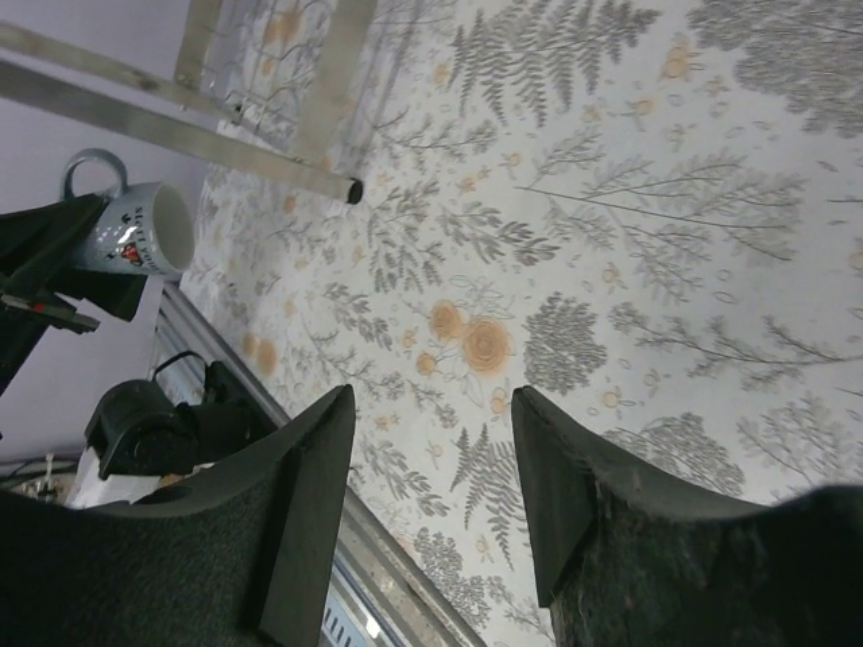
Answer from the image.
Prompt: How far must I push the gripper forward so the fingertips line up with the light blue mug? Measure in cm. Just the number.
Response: 20.0

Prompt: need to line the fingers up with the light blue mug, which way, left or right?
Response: left

